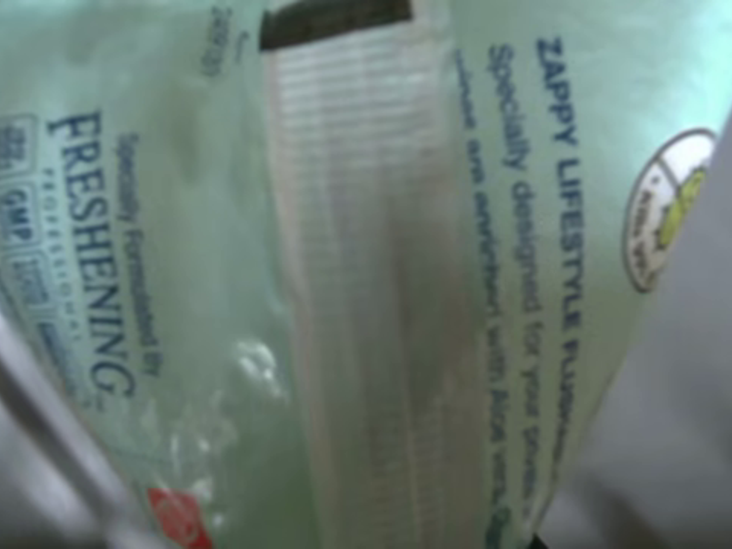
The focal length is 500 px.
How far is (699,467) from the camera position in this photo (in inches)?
4.53

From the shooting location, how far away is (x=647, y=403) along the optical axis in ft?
0.36

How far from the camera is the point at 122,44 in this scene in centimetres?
6.1

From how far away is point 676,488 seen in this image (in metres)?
0.12

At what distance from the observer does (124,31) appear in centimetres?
6.1

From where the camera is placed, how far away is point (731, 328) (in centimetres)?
10.4

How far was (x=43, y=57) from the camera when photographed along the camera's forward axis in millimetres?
61

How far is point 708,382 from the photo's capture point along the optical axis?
10.8 centimetres

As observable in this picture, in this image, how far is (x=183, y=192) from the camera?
60mm
